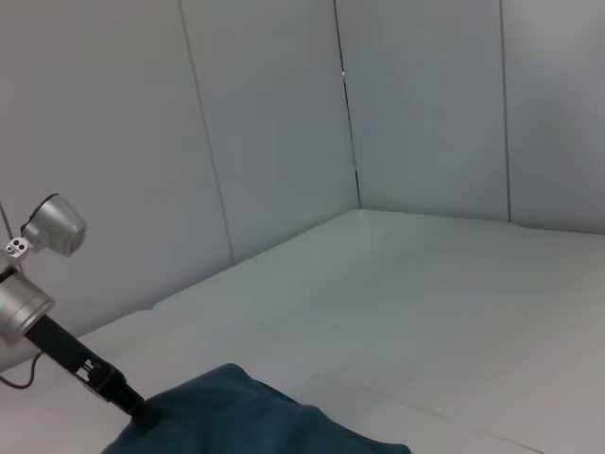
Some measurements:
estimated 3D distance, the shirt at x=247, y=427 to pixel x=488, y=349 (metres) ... 0.332
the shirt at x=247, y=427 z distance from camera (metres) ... 0.545
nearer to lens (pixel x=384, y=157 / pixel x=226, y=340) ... pixel x=226, y=340
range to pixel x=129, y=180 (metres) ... 1.014
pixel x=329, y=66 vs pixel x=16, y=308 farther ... pixel x=329, y=66
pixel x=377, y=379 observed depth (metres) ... 0.692
